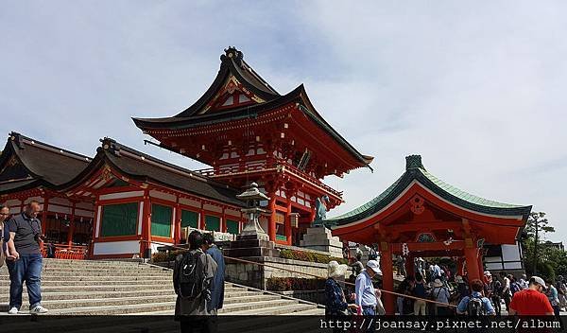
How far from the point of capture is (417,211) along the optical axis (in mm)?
10922

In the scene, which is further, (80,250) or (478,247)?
(80,250)

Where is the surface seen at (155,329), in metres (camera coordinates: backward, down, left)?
(-7.02, 2.67, 2.10)

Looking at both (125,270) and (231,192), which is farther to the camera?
(231,192)

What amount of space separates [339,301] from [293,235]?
75.9 feet

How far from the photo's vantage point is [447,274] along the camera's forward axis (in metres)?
23.6

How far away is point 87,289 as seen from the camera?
972cm

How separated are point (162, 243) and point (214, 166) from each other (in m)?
9.44

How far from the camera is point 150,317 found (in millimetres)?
7891

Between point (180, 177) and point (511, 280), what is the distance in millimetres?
16469

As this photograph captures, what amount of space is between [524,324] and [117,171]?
17.3 metres

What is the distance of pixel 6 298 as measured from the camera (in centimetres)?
794

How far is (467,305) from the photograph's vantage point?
7109 mm

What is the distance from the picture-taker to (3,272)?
34.1 ft

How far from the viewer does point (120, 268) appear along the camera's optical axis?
46.3 feet

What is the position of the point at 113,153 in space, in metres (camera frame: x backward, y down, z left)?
(-20.47, -0.61, 8.10)

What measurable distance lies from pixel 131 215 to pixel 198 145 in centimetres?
940

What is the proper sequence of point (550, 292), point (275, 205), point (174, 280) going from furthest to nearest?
point (275, 205), point (550, 292), point (174, 280)

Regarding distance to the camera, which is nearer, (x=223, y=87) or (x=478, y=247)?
(x=478, y=247)

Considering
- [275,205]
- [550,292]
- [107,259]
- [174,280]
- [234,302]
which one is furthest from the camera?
[275,205]

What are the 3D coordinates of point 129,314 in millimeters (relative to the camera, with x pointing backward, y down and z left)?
(-8094, 2791, 2898)

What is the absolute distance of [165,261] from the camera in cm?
1600

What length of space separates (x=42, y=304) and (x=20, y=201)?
17.8 m
